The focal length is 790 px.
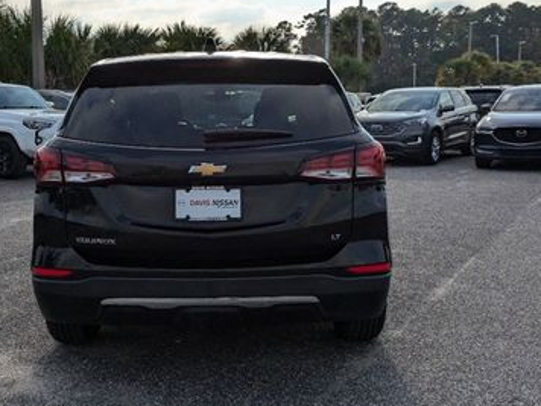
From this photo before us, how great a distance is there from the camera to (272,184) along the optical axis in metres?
3.75

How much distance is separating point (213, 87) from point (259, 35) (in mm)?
26414

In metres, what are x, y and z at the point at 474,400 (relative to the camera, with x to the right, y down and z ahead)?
(0.96, 0.93, 3.83)

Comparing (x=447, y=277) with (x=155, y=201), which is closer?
(x=155, y=201)

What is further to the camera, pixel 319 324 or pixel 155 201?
pixel 319 324

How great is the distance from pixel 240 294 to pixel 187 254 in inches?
12.2

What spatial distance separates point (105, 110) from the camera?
3975 millimetres

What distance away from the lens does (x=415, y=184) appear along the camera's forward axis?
12.9m

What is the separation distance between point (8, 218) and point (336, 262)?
253 inches

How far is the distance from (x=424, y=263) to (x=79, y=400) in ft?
12.6

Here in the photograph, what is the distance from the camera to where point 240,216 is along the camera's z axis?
3732mm

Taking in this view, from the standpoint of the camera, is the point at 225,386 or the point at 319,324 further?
the point at 319,324

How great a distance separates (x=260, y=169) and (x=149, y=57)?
92cm

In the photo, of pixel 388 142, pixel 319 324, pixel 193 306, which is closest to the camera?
pixel 193 306

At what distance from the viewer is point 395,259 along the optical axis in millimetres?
7045

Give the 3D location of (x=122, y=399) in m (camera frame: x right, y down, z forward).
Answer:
(-0.71, 0.94, 3.79)

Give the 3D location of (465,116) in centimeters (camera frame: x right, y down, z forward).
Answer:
(453, -202, 1878)

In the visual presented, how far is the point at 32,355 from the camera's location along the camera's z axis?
14.4ft

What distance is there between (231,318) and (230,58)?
4.41ft

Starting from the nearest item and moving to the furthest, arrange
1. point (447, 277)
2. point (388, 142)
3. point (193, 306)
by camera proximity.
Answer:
point (193, 306), point (447, 277), point (388, 142)

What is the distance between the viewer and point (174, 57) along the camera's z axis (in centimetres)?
415

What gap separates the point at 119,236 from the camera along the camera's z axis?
12.3ft

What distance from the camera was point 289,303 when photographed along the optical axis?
377cm
